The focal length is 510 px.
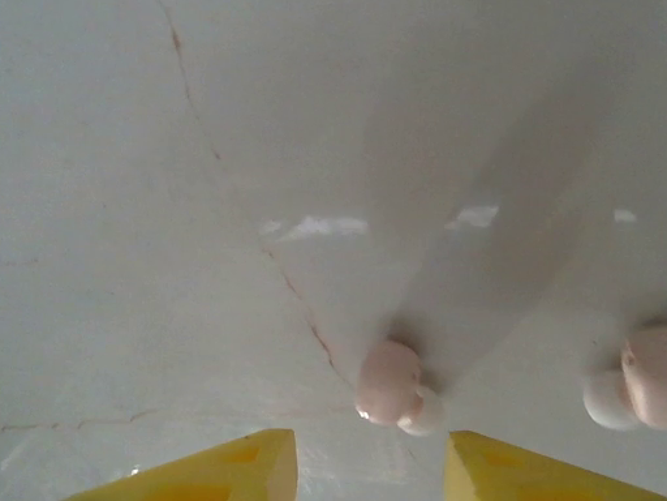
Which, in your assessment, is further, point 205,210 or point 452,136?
point 205,210

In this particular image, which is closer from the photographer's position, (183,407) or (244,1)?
(244,1)

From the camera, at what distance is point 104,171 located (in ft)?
0.409

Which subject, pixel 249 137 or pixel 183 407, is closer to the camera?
pixel 249 137

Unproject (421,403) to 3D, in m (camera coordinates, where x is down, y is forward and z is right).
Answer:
(0.037, 0.120, 0.021)

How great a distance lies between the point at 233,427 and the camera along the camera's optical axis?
16.4cm

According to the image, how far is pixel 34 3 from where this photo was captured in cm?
10.7

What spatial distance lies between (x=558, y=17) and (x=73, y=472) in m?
0.244

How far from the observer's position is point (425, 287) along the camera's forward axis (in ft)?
0.366

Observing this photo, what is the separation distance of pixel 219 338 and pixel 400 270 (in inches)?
2.35

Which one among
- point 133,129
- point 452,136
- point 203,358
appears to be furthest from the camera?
point 203,358

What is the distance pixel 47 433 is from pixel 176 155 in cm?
15.7

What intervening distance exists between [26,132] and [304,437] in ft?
0.362

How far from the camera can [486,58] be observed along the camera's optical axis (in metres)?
0.084

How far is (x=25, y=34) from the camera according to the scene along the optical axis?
112 millimetres

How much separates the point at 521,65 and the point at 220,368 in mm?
113

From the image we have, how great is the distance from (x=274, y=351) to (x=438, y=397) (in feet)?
0.149

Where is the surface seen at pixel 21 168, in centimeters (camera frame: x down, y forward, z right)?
(-2.0, 13.3, -7.8)

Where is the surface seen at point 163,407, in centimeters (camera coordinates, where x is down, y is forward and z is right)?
(5.2, 17.1, -5.6)

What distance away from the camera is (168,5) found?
0.098 m

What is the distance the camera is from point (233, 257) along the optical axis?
0.125 m

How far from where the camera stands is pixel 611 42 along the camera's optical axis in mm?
77

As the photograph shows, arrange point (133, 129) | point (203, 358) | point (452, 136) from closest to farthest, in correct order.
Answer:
point (452, 136) → point (133, 129) → point (203, 358)
